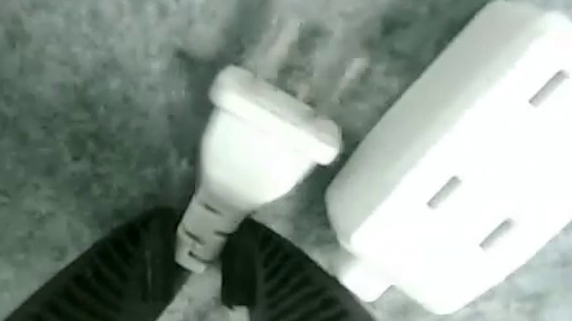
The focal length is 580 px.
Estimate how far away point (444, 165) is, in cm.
11.2
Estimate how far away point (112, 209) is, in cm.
14.1
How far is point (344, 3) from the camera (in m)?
0.12
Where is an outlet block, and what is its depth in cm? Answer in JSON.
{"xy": [474, 160], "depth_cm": 11.2}
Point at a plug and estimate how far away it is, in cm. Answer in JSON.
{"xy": [257, 143], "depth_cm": 11.6}
